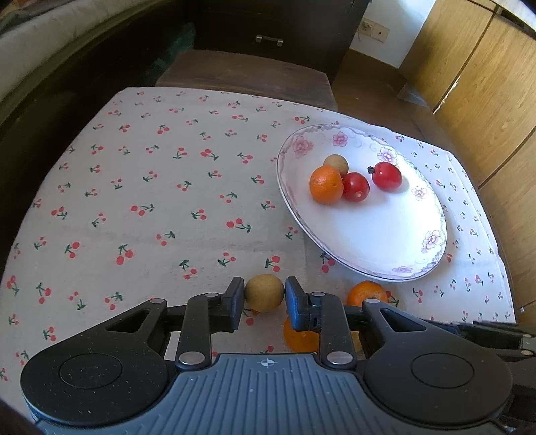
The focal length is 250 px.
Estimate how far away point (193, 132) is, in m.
0.26
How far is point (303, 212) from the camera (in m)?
0.21
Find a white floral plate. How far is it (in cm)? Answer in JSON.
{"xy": [388, 236], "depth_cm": 22.8}
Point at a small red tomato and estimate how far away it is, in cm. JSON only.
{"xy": [356, 186], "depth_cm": 22.4}
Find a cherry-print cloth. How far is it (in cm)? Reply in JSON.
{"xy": [162, 200], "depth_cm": 20.0}
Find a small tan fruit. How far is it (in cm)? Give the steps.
Pixel: (265, 290)
Endpoints: (264, 274), (264, 312)
Apparent size = 312 − 274 = 38 px
Real size ≈ 2.4 cm
Distance from the camera = focal length × real size / apparent size = 250 × 2.4 / 38 = 15.8 cm
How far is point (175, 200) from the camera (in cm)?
20.3
